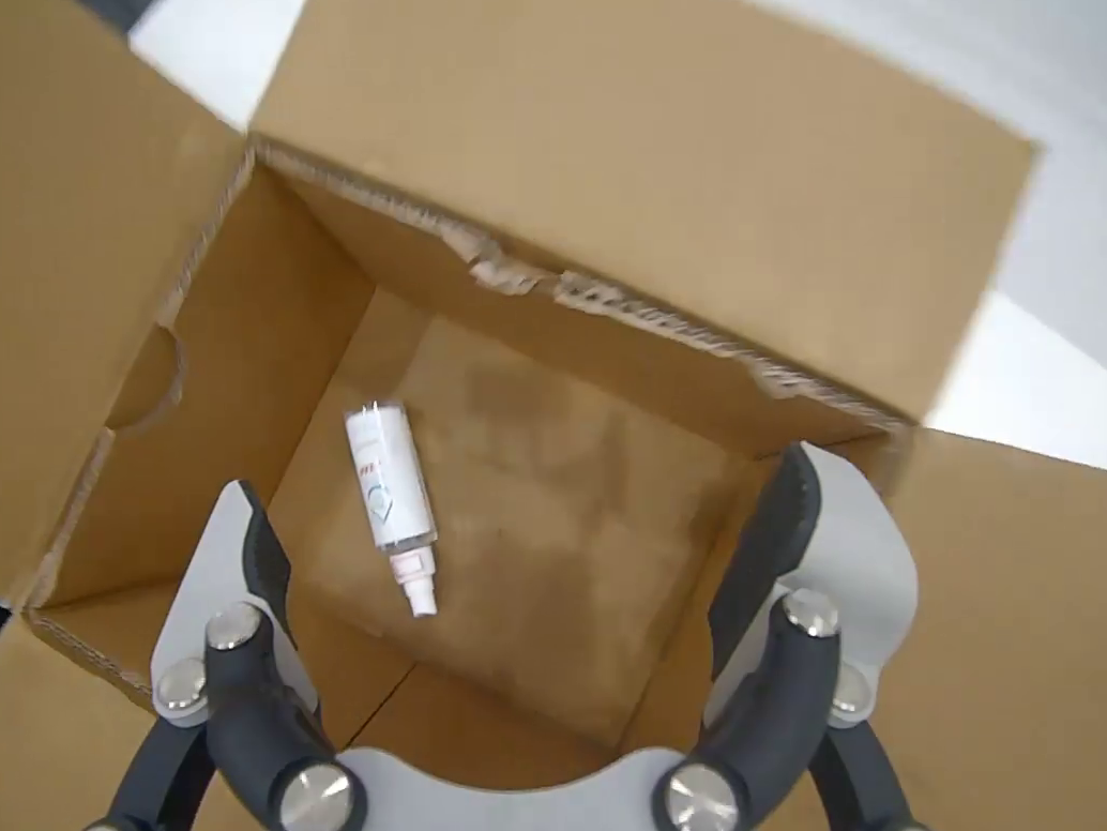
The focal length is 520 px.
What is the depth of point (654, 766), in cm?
6.1
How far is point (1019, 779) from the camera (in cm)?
14.7
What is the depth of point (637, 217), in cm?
20.4
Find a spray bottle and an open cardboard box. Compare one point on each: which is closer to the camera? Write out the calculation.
Spray bottle: pixel (391, 490), depth ≈ 31.5 cm
Open cardboard box: pixel (613, 132), depth ≈ 20.5 cm
Depths: 20.5 < 31.5
Closer to the camera: open cardboard box
